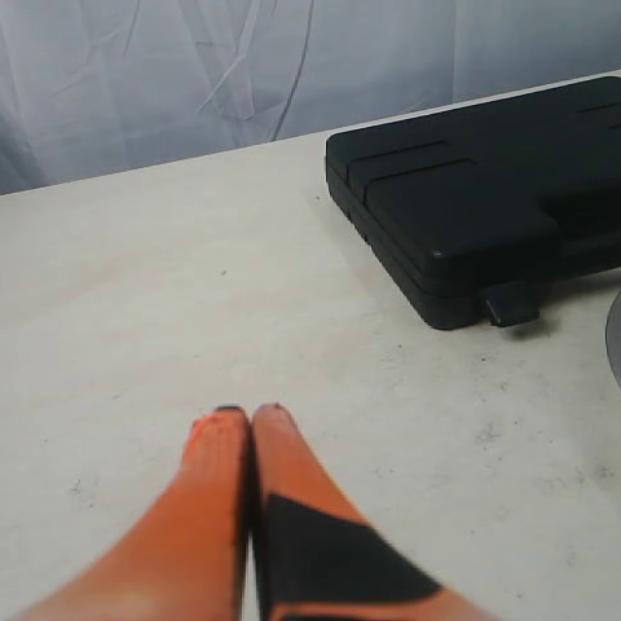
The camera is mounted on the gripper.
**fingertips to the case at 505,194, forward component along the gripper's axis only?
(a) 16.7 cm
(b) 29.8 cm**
b

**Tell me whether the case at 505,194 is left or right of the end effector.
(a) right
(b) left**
a

